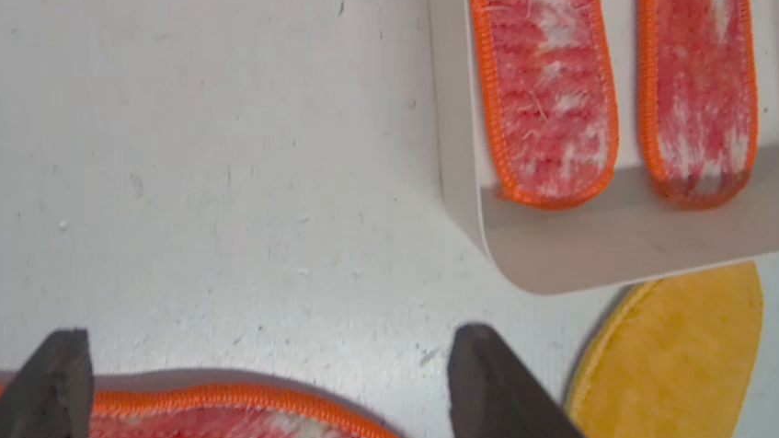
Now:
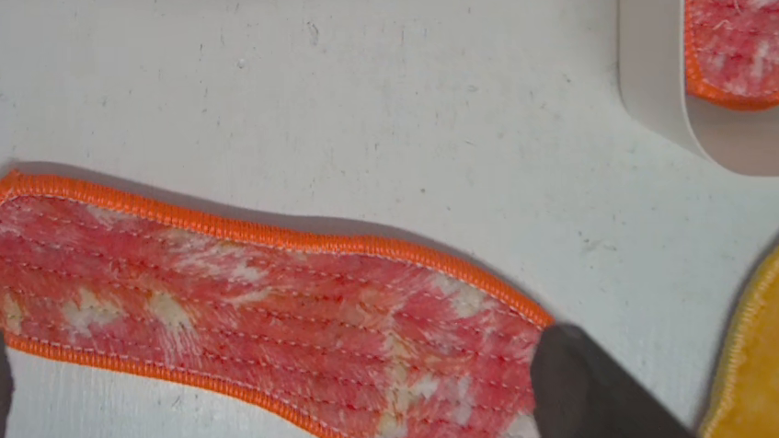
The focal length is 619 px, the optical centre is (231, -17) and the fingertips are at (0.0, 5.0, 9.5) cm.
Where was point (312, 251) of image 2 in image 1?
[146, 413]
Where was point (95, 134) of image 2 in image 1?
out of view
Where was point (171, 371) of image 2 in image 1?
out of view
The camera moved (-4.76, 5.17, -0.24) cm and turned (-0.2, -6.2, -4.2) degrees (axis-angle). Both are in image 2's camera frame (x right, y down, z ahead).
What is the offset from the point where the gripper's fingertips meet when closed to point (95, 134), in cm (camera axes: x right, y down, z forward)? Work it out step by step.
Match in image 1: out of view, so can't triangulate
Depth ≈ 23.7 cm
Right of the camera ≈ -5.3 cm
Down from the camera ≈ 5.4 cm
From the fingertips = (right, down, depth) − fingertips = (-5.3, 5.4, 23.7) − (0.0, 5.0, 9.5) = (-5.3, 0.4, 14.2) cm
Between the fingers? no
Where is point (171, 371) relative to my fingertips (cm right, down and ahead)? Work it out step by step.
Match in image 1: out of view, so can't triangulate
Depth ≈ 23.5 cm
Right of the camera ≈ -2.4 cm
Down from the camera ≈ 13.8 cm
From the fingertips = (right, down, depth) − fingertips = (-2.4, 13.8, 23.5) − (0.0, 5.0, 9.5) = (-2.4, 8.8, 14.0) cm
Between the fingers? no
